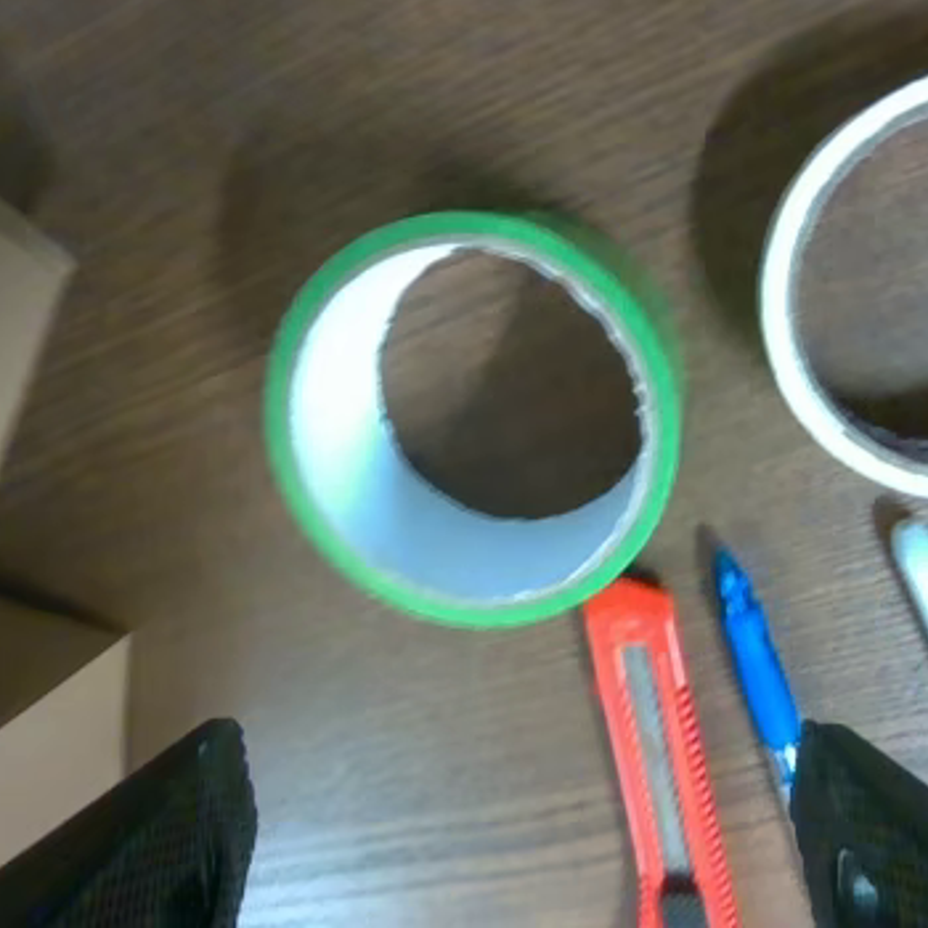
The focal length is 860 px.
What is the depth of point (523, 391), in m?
0.227
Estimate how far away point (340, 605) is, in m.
0.257
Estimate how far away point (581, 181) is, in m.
0.210
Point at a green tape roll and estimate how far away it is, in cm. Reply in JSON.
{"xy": [473, 568], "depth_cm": 20.5}
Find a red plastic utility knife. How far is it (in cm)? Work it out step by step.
Position in the image: (637, 672)
Endpoints: (616, 765), (701, 748)
Span in the image = sqrt((701 - 616)^2 + (765 - 748)^2) = 87 px
Physical span: about 2.5 cm
Depth = focal length * physical span / span in the image = 860 * 2.5 / 87 = 24.7 cm
